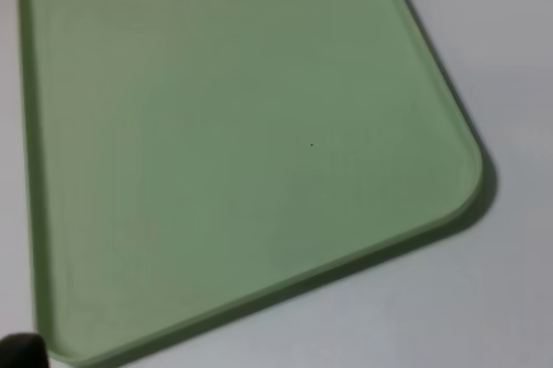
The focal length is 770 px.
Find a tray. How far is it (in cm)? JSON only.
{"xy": [231, 110], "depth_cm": 48.7}
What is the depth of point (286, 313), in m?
0.404
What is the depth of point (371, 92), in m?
0.460
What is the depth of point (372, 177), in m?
0.428
